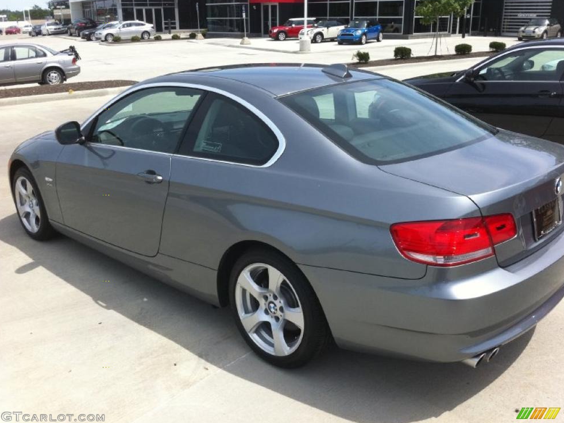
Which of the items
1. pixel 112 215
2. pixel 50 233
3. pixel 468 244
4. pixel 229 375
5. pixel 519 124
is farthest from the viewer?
pixel 519 124

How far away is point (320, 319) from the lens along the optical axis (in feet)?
9.83

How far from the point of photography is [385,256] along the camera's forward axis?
8.69 ft

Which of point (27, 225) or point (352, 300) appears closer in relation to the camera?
point (352, 300)

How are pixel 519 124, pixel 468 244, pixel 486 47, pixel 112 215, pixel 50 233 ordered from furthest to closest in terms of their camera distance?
pixel 486 47
pixel 519 124
pixel 50 233
pixel 112 215
pixel 468 244

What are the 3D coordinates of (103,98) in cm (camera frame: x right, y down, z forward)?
(-472, -298, 1520)

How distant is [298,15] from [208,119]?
49.2 metres

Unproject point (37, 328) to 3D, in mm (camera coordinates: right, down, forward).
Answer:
(-1639, 780, 3852)

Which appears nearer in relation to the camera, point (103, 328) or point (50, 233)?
point (103, 328)

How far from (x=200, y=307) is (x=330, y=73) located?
73.0 inches

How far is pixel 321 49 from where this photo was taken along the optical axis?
3504 cm

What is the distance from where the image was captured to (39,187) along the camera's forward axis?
492 cm

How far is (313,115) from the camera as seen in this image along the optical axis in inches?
129

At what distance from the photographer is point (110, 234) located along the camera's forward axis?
4167mm

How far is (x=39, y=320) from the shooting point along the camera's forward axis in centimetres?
395

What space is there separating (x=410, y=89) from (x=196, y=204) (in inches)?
68.7

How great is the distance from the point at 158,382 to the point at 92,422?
420mm

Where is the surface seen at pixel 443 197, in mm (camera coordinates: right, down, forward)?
(728, -65, 2606)

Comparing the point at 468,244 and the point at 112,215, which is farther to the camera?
the point at 112,215

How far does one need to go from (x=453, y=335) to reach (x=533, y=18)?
50666 mm

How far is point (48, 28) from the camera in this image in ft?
204

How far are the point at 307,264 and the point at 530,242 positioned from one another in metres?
1.11

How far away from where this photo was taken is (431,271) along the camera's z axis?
256 cm
